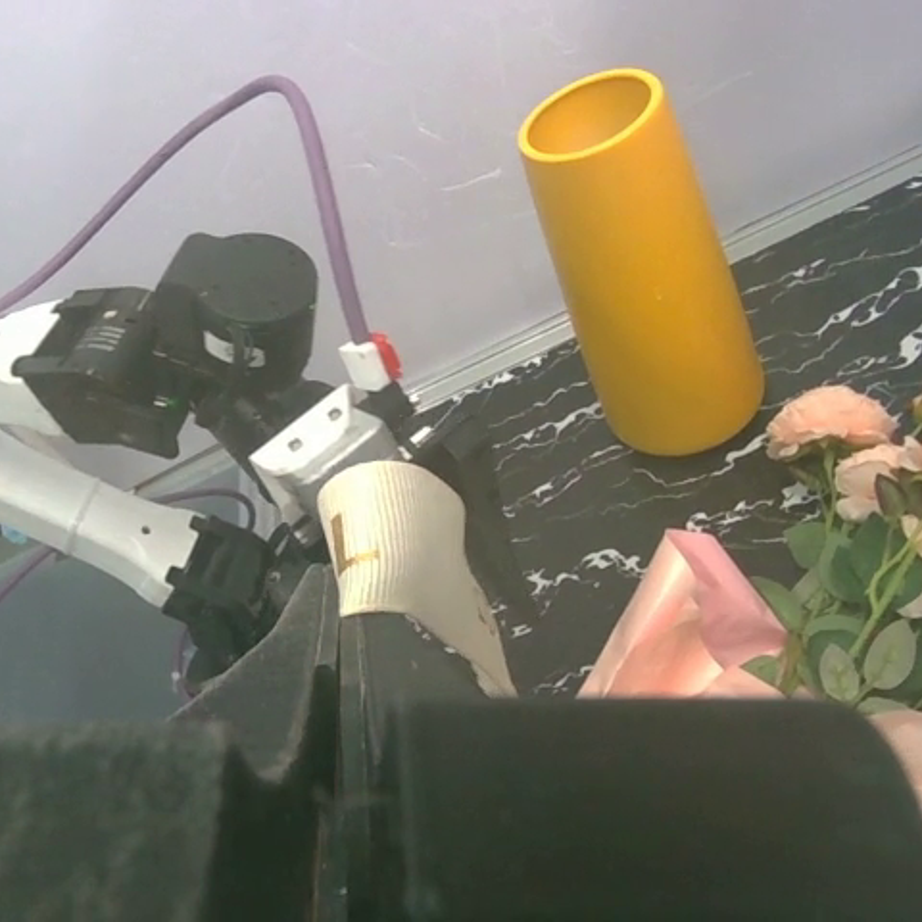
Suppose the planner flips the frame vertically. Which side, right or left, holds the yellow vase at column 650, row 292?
Right.
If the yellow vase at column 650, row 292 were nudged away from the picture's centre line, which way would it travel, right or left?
Right.
